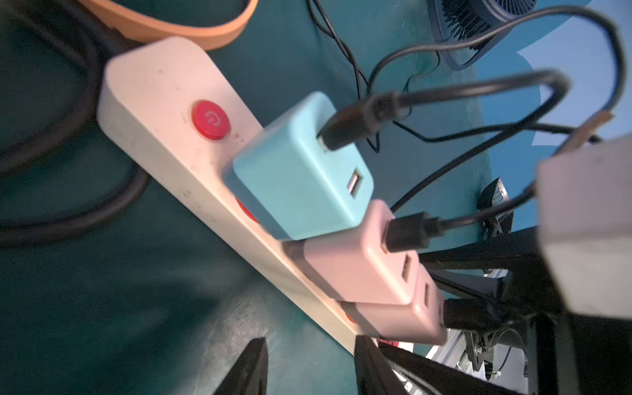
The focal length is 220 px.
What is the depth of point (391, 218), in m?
0.106
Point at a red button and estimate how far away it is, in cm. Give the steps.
Pixel: (210, 119)
Edge pixels: (198, 132), (221, 108)
Size in the image = √((221 - 198)² + (132 - 108)²) = 33 px
Physical size ≈ 1.4 cm
Distance from the camera = focal length · physical size / size in the image = 220 · 1.4 / 33 = 9.3 cm
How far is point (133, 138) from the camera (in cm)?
8.3
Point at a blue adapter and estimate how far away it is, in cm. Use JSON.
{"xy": [297, 171], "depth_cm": 7.6}
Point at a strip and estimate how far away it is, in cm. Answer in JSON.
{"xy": [164, 113], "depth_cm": 8.2}
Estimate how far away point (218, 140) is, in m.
0.094
